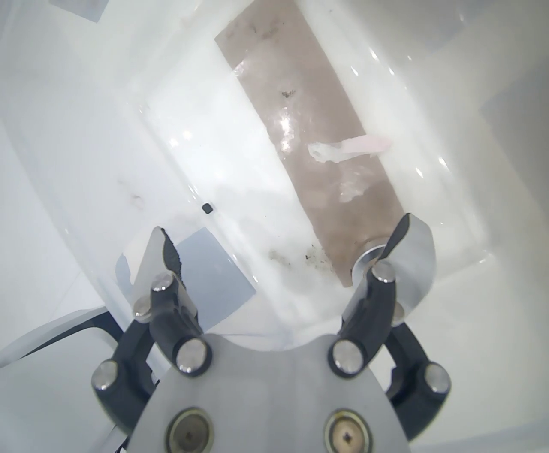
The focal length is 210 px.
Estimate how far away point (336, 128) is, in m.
0.136
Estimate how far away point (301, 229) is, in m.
0.161
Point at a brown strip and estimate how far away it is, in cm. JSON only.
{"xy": [279, 61], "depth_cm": 13.6}
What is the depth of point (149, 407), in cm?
4.7
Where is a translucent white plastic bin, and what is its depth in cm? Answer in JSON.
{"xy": [130, 123], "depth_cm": 18.6}
